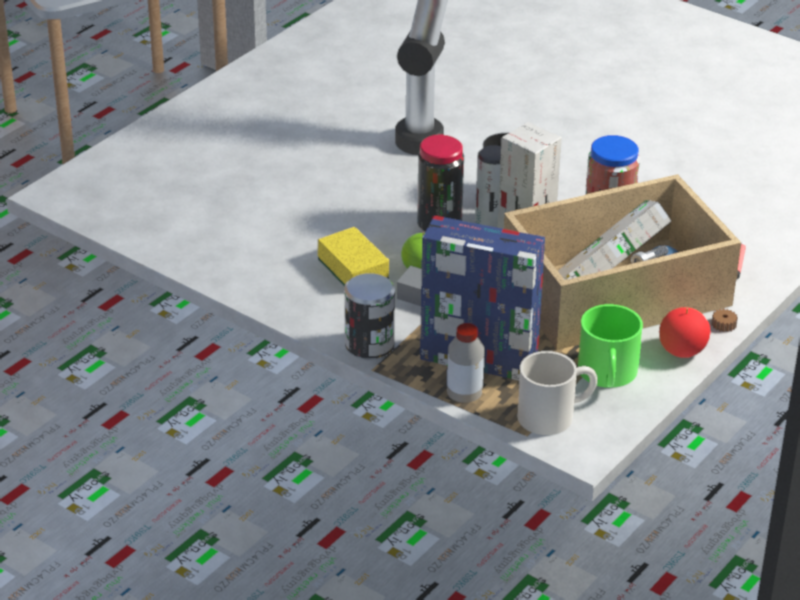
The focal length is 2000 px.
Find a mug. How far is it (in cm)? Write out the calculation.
Location: (610, 344)
Edges: (580, 343), (639, 348)
Size in pixels = sqrt((639 - 580)^2 + (348 - 343)^2) = 59 px
Real size ≈ 8.5 cm
Distance from the camera = focal length * real size / size in pixels = 2000 * 8.5 / 59 = 288.1 cm
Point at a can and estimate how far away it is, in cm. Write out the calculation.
Location: (369, 316)
Edges: (369, 273), (369, 359)
Size in pixels = 359 - 273 = 86 px
Real size ≈ 12.7 cm
Distance from the camera = focal length * real size / size in pixels = 2000 * 12.7 / 86 = 295.3 cm
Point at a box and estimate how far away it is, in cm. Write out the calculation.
Location: (528, 169)
Edges: (500, 174), (558, 177)
Size in pixels = sqrt((558 - 500)^2 + (177 - 174)^2) = 58 px
Real size ≈ 9.2 cm
Distance from the camera = focal length * real size / size in pixels = 2000 * 9.2 / 58 = 317.2 cm
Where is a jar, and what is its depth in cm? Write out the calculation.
Location: (440, 179)
Edges: (418, 183), (463, 183)
Size in pixels = 463 - 418 = 45 px
Real size ≈ 7.1 cm
Distance from the camera = focal length * real size / size in pixels = 2000 * 7.1 / 45 = 315.6 cm
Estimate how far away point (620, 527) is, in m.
3.607
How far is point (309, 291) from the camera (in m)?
3.099
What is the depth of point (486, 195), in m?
3.192
